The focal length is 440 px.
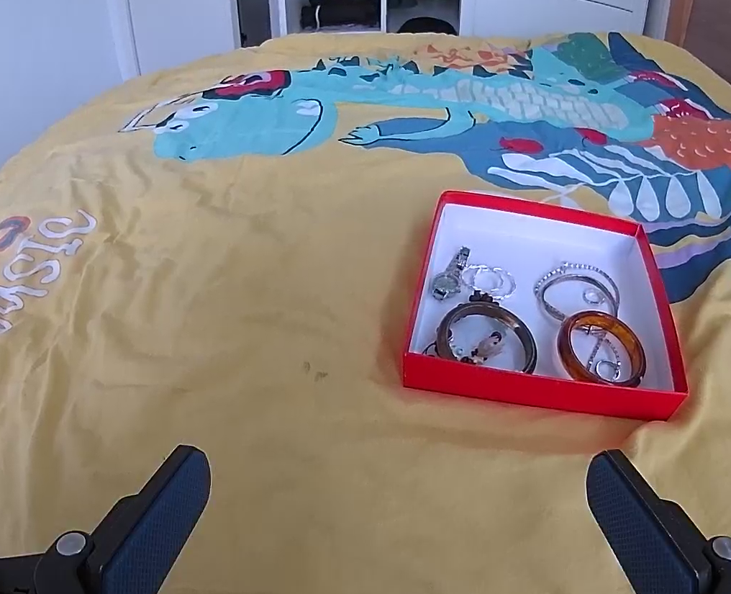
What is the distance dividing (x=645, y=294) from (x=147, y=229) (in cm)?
53.0

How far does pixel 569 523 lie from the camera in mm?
206

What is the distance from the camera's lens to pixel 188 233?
46.1 cm

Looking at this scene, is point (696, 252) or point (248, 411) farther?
point (696, 252)

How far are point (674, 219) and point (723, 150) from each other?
22.5 centimetres

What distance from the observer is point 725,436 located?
0.235 m

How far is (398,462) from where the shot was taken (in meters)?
0.253

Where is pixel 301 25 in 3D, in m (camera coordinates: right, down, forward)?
(-0.288, -1.140, 1.602)

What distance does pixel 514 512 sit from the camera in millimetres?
217

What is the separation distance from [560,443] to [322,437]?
156 millimetres

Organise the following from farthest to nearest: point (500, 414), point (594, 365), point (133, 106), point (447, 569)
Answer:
point (133, 106) → point (594, 365) → point (500, 414) → point (447, 569)

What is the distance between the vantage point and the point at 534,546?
0.202 m

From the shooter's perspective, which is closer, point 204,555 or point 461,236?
point 204,555

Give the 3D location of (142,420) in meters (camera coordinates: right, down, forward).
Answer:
(-0.164, 0.087, 0.284)

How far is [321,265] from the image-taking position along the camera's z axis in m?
0.409

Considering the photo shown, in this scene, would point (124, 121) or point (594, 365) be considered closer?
point (594, 365)

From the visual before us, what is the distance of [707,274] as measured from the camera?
354mm

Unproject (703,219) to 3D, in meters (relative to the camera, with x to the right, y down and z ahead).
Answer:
(0.414, -0.104, 0.427)

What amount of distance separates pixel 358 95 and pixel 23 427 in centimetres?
72.1

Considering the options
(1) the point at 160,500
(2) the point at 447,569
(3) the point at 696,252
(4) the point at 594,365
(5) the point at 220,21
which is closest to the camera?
(1) the point at 160,500

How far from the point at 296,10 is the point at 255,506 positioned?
1818mm

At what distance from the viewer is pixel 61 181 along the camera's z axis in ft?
1.942

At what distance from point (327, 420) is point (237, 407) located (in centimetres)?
6.5
